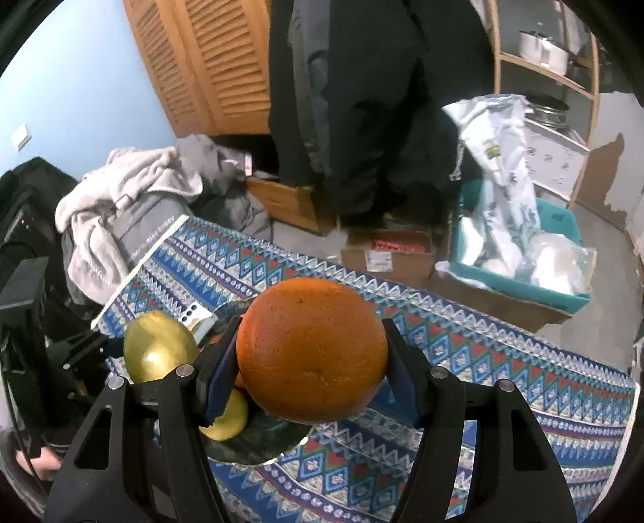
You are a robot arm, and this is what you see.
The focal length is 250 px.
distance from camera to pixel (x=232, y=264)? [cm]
45.4 cm.

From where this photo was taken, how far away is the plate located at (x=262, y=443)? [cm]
25.7 cm.

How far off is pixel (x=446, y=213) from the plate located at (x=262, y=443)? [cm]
57.5 cm.

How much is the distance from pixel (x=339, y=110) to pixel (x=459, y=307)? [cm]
37.8 cm.

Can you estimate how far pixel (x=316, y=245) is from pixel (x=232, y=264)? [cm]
51.9 cm.

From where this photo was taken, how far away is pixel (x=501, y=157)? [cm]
30.3 cm.

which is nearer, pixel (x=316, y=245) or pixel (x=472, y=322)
Pixel (x=472, y=322).

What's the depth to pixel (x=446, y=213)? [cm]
51.3 cm.

